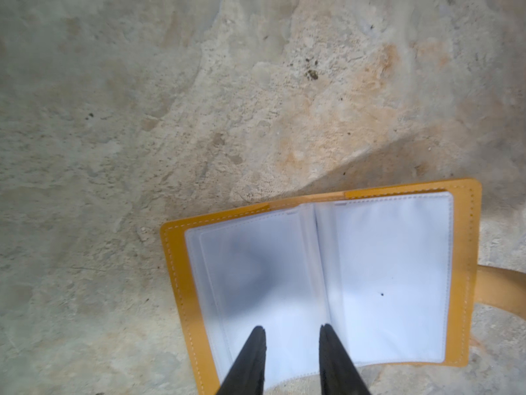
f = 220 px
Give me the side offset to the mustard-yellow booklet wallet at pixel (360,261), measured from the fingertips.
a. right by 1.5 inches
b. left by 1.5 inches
a. right by 1.5 inches

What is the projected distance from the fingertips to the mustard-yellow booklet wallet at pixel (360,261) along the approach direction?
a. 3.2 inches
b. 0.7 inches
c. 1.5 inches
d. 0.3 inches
c. 1.5 inches

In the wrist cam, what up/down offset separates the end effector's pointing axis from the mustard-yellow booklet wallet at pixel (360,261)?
up by 0.2 inches

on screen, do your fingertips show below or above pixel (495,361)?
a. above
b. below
a. above

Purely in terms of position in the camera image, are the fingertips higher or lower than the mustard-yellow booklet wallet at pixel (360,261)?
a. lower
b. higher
a. lower

